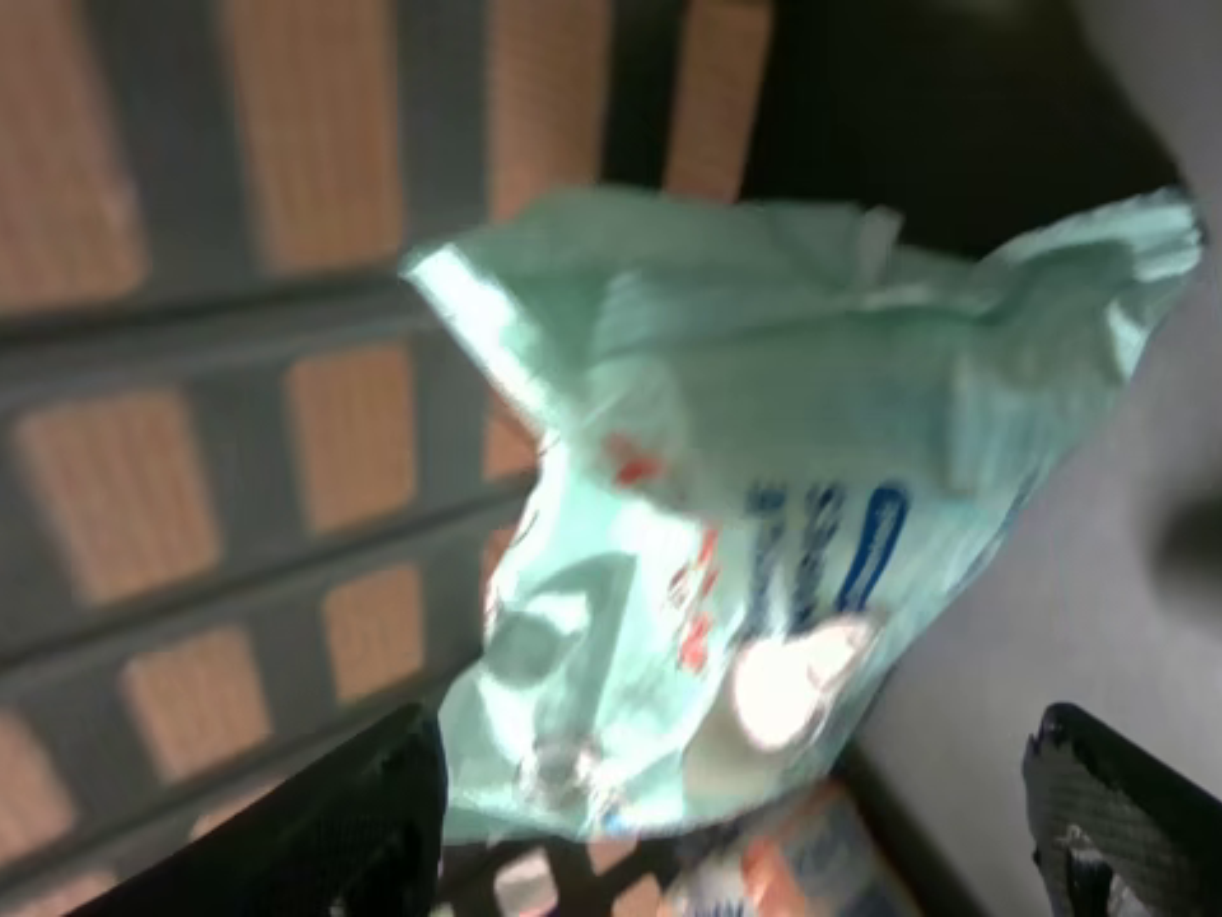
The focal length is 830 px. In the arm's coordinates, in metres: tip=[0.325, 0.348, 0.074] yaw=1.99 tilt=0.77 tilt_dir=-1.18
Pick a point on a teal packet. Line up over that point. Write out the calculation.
Teal packet: pixel (805, 393)
Going straight down, the gripper lands at: (799, 694)
Offset right in the image ≈ 0.006 m
Offset up in the image ≈ 0.045 m
Image right, in the arm's axes = (cos(yaw), sin(yaw)) = (cos(1.99), sin(1.99)) = (-0.407, 0.913)
Image up, in the arm's axes = (-sin(yaw), cos(yaw)) = (-0.913, -0.407)
Move = offset right · image right + offset up · image up = 0.006 · (-0.407, 0.913) + 0.045 · (-0.913, -0.407) = (-0.044, -0.013) m
Target = tip + move = (0.325, 0.348) + (-0.044, -0.013) = (0.281, 0.335) m
Distance to move = √((-0.044)² + (-0.013)²) = 0.046 m
Already lined up (within 0.02 m)? 0.046 ≥ 0.02, so no
